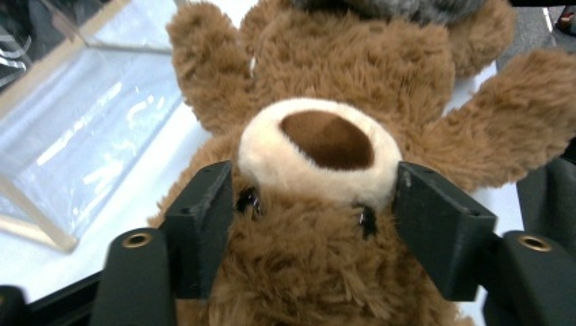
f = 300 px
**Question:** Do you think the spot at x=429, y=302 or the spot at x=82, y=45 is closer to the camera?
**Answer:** It looks like the spot at x=429, y=302 is nearer.

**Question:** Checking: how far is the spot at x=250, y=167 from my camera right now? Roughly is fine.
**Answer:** About 95 millimetres.

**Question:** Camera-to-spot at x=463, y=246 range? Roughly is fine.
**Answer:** About 66 millimetres from the camera.

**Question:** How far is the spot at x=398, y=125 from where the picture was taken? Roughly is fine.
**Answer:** Looks like 145 millimetres.

